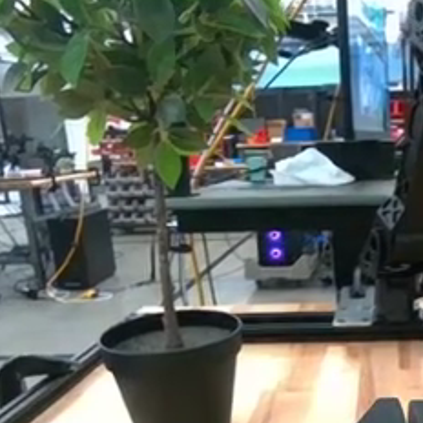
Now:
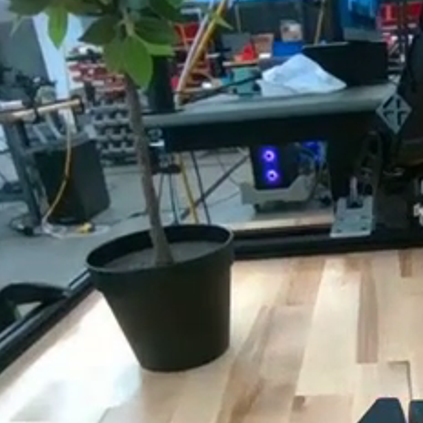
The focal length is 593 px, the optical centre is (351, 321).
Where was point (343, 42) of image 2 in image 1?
[353, 139]
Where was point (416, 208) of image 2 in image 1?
[416, 302]
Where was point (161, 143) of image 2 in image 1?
[174, 223]
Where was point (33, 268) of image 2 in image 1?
[34, 331]
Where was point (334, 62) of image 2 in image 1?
[343, 158]
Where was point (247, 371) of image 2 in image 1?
out of view
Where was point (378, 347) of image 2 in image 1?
out of view
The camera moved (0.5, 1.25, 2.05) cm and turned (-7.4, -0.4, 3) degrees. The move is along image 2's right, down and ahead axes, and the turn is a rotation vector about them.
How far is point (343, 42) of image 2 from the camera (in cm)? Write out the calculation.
Match in image 1: (353, 139)
Lens distortion: small
With the camera's turn undone = (353, 139) rotated by (7.4, 0.4, -3) degrees = (345, 51)
Disparity in y = 51 − 42 = 9 px, too small to triangulate
Depth ≈ 118.7 cm
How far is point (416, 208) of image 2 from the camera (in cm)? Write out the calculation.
Match in image 1: (416, 302)
Lens distortion: small
With the camera's turn undone = (416, 302) rotated by (7.4, 0.4, -3) degrees = (418, 221)
Disparity in y = 221 − 208 = 13 px
Pixels from centre = 221 − 321 = -100 px
Depth = (focal length × move down − pixels from centre × move ahead) ÷ disparity = (593 × 1.25 − (-100) × 2.05) ÷ 13 = (741.25 − (-205)) ÷ 13 = 946.25 ÷ 13 = 72.8 cm
